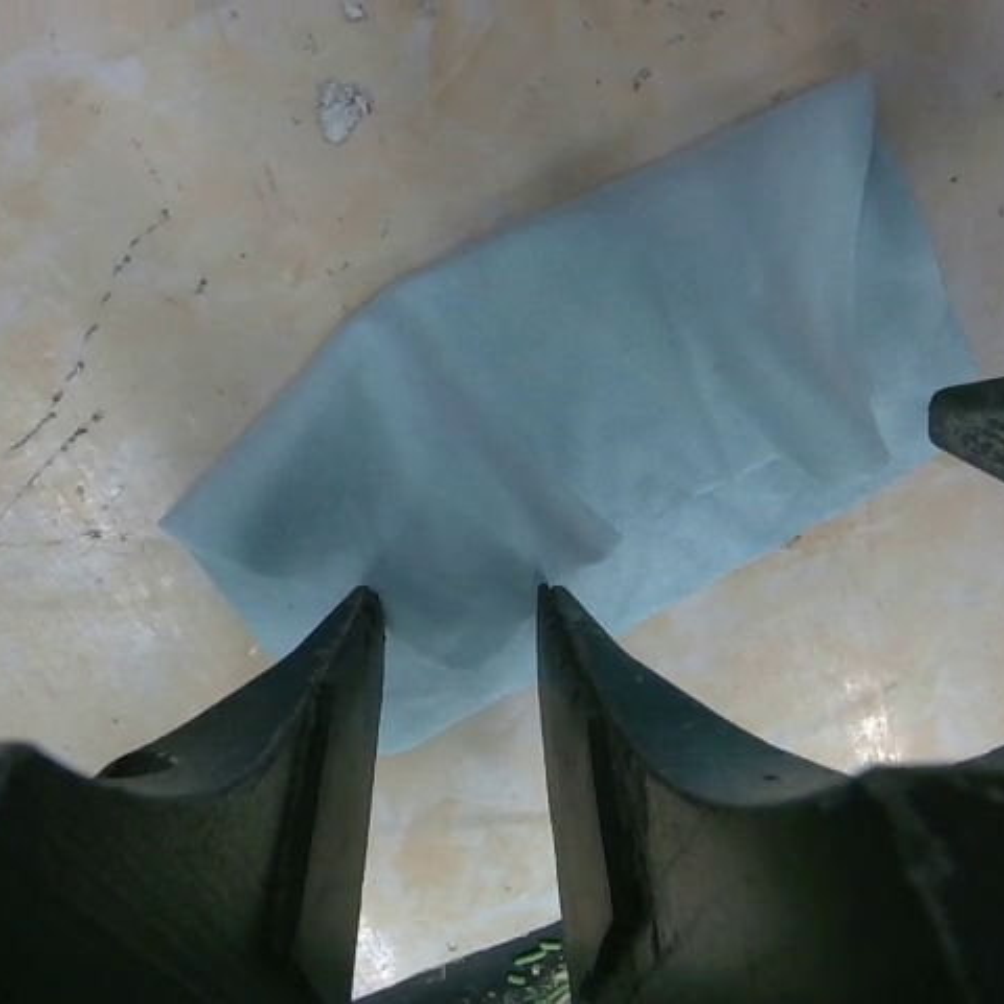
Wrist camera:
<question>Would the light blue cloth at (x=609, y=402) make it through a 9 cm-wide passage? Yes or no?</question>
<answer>Yes.</answer>
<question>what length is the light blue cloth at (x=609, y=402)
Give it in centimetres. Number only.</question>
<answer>13.8</answer>
